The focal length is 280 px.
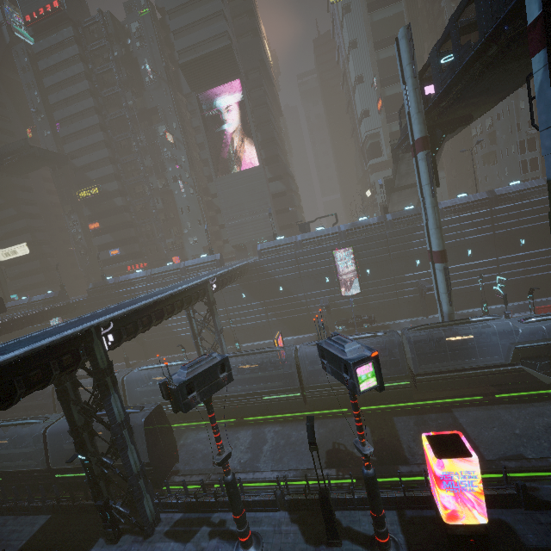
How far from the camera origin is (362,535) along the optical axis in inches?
495

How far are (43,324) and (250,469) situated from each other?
4856cm

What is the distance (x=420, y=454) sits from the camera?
1733 centimetres

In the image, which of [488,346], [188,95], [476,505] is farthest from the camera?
[188,95]

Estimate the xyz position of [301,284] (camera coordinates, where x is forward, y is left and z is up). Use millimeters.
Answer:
(38719, -3690, -1270)

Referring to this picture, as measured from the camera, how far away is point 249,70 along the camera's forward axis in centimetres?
4853

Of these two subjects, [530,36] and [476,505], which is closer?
[530,36]

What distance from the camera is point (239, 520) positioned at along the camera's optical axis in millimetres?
12680

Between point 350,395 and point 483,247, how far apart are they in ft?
109

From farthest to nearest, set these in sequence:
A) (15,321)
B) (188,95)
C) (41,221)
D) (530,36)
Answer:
(41,221) > (188,95) > (15,321) > (530,36)

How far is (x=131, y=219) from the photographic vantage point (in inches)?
2106

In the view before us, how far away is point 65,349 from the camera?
11.9 m

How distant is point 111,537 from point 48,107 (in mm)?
71633

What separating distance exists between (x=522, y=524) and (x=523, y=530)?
0.27 meters

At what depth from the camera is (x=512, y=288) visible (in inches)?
1337

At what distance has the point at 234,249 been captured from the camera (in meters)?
51.9

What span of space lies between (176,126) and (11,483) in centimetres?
5260

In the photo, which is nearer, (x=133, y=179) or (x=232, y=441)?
(x=232, y=441)

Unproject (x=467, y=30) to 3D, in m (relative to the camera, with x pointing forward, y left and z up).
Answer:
(18.62, -13.01, 16.56)

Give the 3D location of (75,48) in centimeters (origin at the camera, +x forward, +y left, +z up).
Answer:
(4897, 3558, 4032)

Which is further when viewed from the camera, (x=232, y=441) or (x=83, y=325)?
(x=232, y=441)

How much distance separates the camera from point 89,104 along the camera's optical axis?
50188 mm

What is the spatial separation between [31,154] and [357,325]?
6151 centimetres
